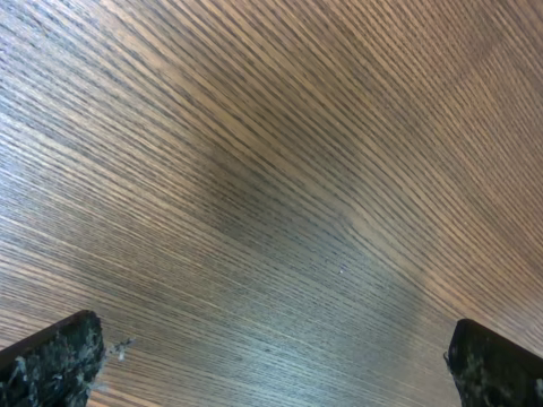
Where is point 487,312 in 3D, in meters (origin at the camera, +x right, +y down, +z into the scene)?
(0.124, 0.063, 0.206)

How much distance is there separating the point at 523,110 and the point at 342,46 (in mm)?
91

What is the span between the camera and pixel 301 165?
0.143 meters

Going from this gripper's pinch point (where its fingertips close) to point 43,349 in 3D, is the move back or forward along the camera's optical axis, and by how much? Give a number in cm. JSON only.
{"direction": "back", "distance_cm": 2.2}

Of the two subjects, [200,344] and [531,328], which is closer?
[200,344]

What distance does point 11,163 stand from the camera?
120 mm

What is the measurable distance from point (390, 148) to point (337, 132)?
0.025 metres

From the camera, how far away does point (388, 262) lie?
17.3 cm

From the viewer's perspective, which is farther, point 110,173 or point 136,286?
point 136,286

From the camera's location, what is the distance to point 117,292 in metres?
0.147

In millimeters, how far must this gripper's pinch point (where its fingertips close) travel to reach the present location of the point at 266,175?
64

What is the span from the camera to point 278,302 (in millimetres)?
168

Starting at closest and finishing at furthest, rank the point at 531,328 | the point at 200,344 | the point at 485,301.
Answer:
the point at 200,344 → the point at 485,301 → the point at 531,328

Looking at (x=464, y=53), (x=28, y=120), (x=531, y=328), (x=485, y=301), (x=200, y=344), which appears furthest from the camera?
(x=531, y=328)

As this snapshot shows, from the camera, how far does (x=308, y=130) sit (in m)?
0.138

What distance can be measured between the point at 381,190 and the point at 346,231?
0.076ft

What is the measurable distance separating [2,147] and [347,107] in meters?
0.117

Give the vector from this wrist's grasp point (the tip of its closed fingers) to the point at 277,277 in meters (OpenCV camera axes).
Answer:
(0.001, -0.001, 0.067)

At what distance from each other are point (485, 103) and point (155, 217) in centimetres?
14.1

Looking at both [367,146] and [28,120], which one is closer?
[28,120]

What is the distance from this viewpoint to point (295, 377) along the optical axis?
191 mm

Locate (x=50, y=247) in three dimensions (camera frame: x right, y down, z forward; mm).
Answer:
(-80, 16, 134)

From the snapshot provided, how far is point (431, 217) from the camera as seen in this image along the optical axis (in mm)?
168

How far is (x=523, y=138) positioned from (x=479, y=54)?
0.049 metres

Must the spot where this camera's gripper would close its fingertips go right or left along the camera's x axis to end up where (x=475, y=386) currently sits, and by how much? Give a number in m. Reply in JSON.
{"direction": "right", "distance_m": 0.046}

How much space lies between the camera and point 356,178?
0.494ft

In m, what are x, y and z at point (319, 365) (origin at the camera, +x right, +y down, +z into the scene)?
(0.025, 0.085, 0.192)
